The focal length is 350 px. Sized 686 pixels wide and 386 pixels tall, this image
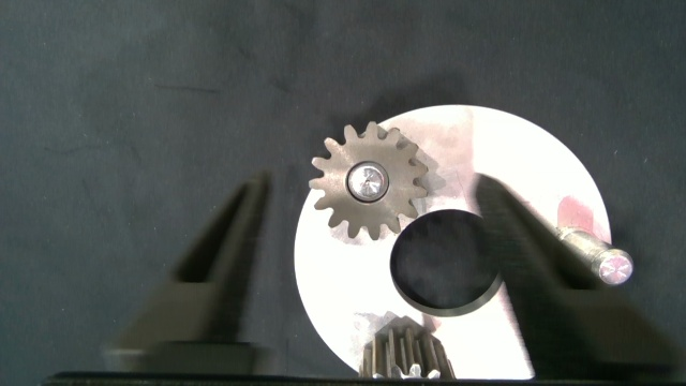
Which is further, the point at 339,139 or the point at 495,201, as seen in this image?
the point at 339,139

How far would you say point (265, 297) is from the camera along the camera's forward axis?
173 millimetres

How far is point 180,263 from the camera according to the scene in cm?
8.2

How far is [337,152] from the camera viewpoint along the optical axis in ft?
0.394

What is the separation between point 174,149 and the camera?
0.162m

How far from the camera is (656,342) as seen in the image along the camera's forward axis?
6.7 centimetres

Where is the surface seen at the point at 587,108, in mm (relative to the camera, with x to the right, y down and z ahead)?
(104, -36, 146)

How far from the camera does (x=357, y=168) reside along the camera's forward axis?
120mm

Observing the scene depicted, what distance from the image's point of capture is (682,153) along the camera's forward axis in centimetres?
14.6

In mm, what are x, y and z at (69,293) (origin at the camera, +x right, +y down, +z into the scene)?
(-144, 53, 181)

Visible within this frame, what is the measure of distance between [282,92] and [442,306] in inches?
4.86

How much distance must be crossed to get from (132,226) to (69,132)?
0.175ft

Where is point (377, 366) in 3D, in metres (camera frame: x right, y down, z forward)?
(0.015, 0.073, 0.147)

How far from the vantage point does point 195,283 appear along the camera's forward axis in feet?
0.264

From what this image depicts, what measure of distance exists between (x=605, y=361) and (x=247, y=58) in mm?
156

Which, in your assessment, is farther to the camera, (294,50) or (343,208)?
(294,50)

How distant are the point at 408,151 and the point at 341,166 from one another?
23mm

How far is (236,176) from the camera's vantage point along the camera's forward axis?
6.38 inches

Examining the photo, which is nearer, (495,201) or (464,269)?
(495,201)

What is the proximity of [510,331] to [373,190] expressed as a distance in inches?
3.99

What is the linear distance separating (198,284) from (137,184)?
0.373 ft
